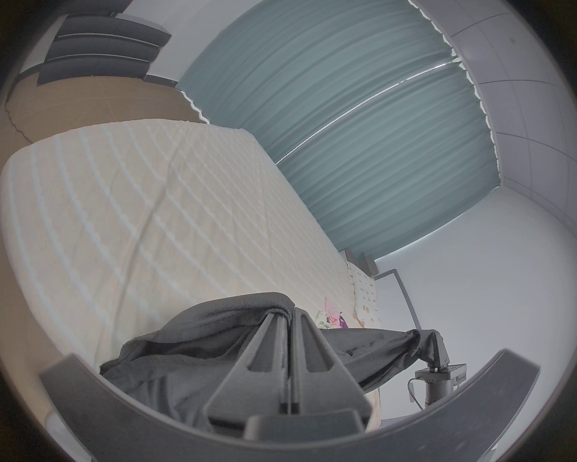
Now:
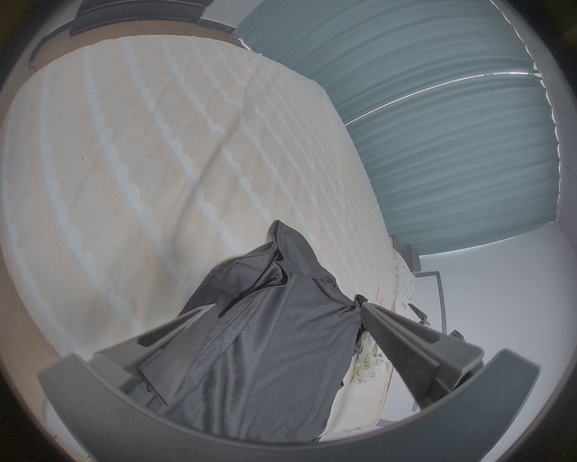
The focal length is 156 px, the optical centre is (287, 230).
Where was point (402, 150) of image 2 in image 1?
[332, 173]
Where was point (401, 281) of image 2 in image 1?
[358, 287]
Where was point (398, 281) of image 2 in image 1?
[356, 288]
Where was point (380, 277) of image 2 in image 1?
[328, 288]
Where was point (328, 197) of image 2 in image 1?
[247, 232]
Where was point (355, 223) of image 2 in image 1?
[282, 247]
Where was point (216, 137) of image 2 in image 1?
[148, 208]
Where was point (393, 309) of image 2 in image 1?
[355, 314]
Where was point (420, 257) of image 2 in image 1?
[375, 261]
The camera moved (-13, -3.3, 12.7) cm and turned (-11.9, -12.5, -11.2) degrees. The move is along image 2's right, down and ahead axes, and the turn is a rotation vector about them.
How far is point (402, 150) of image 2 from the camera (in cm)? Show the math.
In image 1: (332, 173)
Lens distortion: too large to triangulate
Depth ≈ 109.2 cm
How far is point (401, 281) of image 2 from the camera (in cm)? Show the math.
In image 1: (358, 287)
Lens distortion: too large to triangulate
Depth ≈ 110.2 cm
